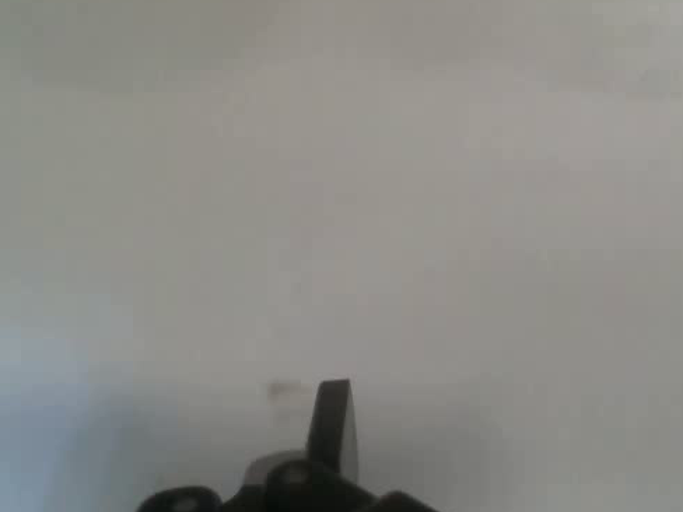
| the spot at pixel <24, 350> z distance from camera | 34.6 cm |
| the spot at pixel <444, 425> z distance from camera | 34.0 cm |
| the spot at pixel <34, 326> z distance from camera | 34.5 cm |
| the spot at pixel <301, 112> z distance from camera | 33.7 cm |
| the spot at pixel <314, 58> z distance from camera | 33.6 cm |
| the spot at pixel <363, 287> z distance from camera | 33.8 cm |
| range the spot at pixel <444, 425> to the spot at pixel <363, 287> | 6.5 cm |
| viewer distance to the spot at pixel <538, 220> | 33.4 cm |
